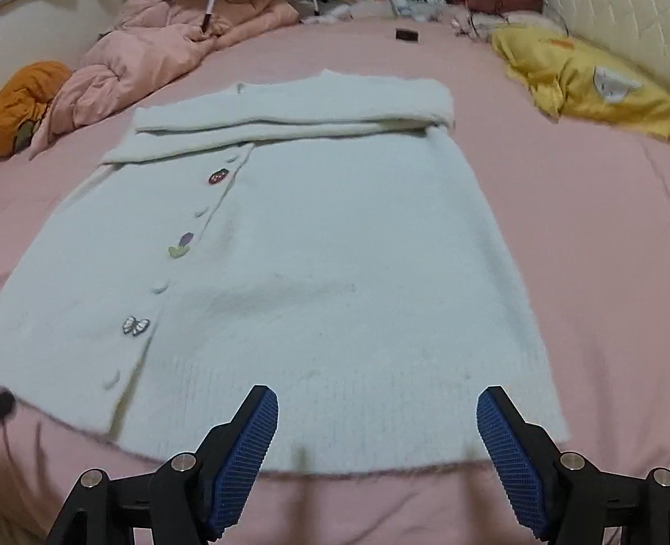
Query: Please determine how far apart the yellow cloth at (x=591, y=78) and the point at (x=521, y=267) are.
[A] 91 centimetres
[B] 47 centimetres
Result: B
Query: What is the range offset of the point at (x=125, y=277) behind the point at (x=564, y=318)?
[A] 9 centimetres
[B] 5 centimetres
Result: B
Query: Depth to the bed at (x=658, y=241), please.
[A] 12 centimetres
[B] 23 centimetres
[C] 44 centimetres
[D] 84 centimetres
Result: B
